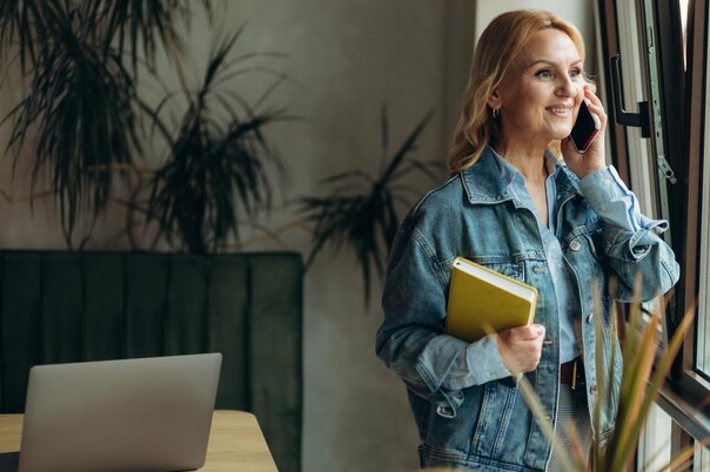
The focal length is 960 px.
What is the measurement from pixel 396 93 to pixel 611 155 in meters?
1.05

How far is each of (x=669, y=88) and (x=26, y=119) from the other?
2260 millimetres

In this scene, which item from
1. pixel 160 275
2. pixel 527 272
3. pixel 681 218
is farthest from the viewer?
pixel 160 275

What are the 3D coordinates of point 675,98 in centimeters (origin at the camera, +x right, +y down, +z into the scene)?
(83, -36, 248)

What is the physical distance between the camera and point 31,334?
135 inches

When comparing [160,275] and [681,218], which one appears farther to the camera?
[160,275]

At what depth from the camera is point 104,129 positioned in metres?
3.46

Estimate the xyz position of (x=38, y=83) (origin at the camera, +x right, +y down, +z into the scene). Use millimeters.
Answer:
(-1143, -549, 3452)

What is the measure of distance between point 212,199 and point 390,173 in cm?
71

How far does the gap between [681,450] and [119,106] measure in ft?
7.47

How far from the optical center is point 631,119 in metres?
2.54

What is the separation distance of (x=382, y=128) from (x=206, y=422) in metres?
2.06

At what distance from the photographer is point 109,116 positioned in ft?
11.4

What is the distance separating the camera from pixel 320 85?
12.6 ft

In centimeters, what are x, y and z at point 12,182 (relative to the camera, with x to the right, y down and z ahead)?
(-133, -21, 372)

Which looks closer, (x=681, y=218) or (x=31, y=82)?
(x=681, y=218)

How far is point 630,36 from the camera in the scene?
2946 mm

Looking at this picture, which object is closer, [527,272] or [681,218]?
[527,272]

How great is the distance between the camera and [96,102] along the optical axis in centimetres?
341

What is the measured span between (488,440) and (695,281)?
0.79 metres

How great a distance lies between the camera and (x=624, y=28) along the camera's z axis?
2.97 metres

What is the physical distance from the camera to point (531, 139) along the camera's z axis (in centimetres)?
202

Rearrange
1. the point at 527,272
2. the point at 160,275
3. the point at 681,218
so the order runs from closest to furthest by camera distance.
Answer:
the point at 527,272 → the point at 681,218 → the point at 160,275
